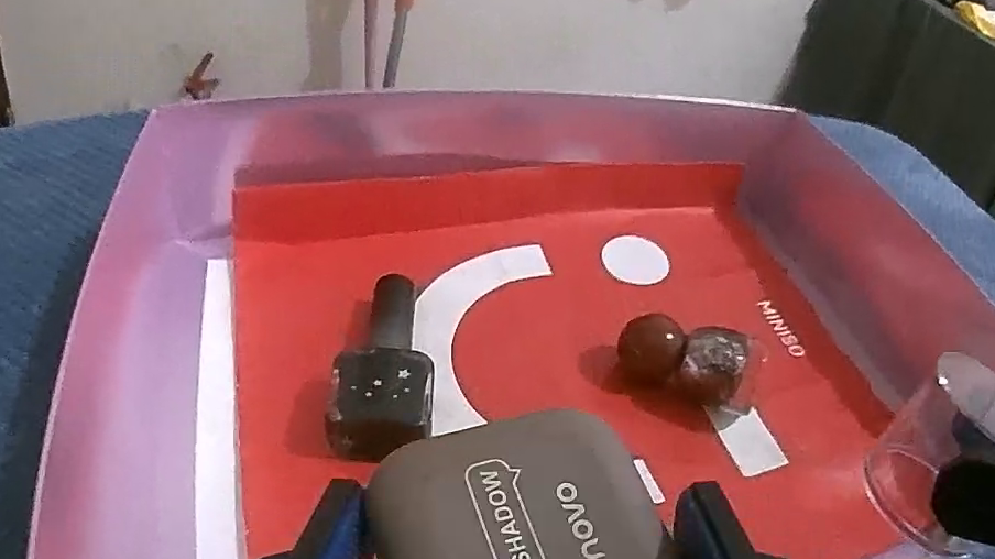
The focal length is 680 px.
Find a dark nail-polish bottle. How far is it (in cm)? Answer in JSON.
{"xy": [381, 381], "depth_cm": 21.7}
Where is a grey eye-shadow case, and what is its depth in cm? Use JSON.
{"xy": [527, 557], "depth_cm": 10.1}
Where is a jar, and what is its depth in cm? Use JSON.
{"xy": [687, 361], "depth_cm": 24.8}
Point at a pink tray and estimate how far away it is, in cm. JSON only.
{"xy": [131, 304], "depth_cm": 20.9}
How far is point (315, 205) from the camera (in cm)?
27.9
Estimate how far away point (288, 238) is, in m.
0.28
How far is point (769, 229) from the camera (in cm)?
34.8
